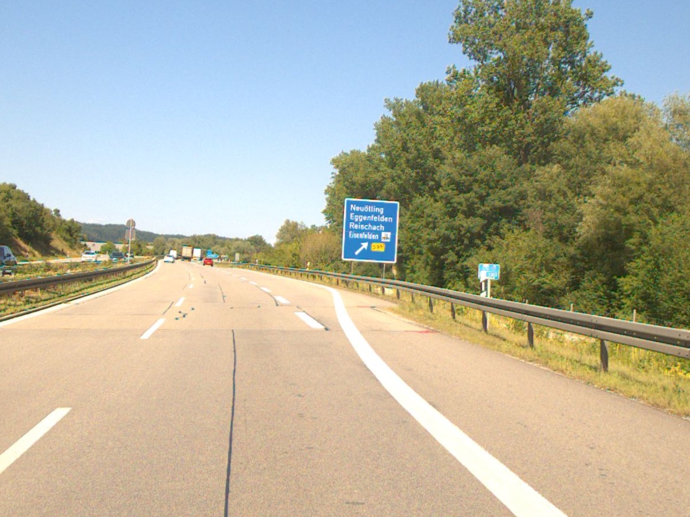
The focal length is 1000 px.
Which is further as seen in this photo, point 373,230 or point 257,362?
point 373,230

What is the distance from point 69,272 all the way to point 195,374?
28.6 meters

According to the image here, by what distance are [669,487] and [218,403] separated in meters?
5.04

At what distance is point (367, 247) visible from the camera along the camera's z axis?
64.0 metres

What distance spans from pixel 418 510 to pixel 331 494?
0.63 m

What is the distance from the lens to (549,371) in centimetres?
1388

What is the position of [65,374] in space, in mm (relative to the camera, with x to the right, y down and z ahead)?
(-3717, 1477, 13087)

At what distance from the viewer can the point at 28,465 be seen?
730 centimetres

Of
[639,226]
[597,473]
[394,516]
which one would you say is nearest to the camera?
[394,516]

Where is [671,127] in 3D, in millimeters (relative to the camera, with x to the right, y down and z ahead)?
(19296, -7443, 60710)

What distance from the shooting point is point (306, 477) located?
7052 millimetres

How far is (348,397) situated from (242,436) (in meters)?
2.66

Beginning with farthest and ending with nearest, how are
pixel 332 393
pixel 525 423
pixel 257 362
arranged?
pixel 257 362 > pixel 332 393 > pixel 525 423

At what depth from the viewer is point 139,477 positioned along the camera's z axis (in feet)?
22.8

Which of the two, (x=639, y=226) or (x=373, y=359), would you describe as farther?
(x=639, y=226)

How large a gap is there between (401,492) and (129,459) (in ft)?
7.37

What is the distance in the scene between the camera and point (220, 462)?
7.57 m

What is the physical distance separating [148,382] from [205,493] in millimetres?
5904

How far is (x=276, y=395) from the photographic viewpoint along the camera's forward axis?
11281 millimetres

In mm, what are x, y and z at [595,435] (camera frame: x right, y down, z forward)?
(2179, 1480, 8934)

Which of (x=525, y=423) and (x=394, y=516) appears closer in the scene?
(x=394, y=516)

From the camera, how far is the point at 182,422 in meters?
9.32

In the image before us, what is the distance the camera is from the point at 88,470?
7.11m
